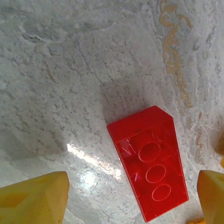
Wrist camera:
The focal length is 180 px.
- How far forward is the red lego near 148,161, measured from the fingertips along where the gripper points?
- Around 0.3 inches
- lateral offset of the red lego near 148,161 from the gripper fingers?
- Right 0.3 inches
